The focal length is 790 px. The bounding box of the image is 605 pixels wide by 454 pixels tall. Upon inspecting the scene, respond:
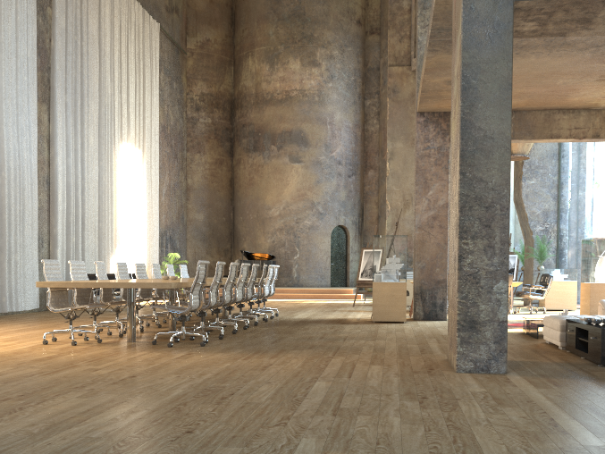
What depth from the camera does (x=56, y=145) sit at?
57.9ft

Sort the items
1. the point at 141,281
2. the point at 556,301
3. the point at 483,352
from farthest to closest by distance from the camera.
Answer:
the point at 556,301 → the point at 141,281 → the point at 483,352

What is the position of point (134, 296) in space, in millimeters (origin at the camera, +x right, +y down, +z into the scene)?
(-2099, 867, 9771)

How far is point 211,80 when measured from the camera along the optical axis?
98.3 ft

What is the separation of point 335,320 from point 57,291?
6148 millimetres

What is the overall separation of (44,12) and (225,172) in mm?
13236

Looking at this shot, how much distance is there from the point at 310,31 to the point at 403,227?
408 inches

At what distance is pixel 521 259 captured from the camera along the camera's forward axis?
74.1 feet

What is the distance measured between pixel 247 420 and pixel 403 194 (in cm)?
1745

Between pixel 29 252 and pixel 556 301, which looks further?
pixel 556 301

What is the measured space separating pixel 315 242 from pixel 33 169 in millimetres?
13610

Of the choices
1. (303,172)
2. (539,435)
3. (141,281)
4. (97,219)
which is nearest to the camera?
(539,435)

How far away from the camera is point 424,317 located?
14.6 m

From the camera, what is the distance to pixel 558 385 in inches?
243

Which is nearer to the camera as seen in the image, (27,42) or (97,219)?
(27,42)

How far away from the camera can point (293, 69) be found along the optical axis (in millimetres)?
28820

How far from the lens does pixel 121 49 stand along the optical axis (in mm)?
21936

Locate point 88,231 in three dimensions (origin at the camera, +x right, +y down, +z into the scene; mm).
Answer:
(-5236, 111, 19334)

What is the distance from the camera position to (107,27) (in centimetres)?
2099

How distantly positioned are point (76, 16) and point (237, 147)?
11.7m

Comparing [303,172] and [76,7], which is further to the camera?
[303,172]

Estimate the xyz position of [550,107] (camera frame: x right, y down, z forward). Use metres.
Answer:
(4.42, -2.11, 14.33)

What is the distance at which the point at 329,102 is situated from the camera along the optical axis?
28956 millimetres
